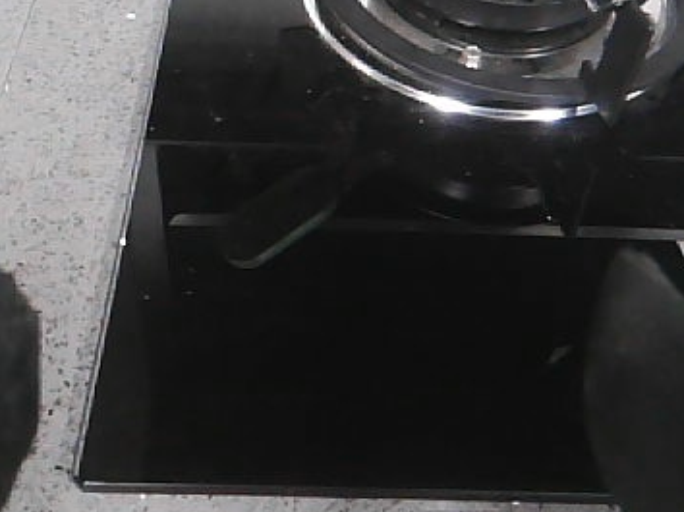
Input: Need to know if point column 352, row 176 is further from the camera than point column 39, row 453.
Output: yes
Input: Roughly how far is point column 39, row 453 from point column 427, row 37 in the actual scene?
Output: around 220 mm
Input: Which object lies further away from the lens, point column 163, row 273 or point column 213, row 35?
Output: point column 213, row 35
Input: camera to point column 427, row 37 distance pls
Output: around 391 mm
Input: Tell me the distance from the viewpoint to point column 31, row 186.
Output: around 349 mm
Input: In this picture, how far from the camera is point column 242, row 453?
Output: around 289 mm
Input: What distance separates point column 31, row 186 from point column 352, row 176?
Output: around 119 mm
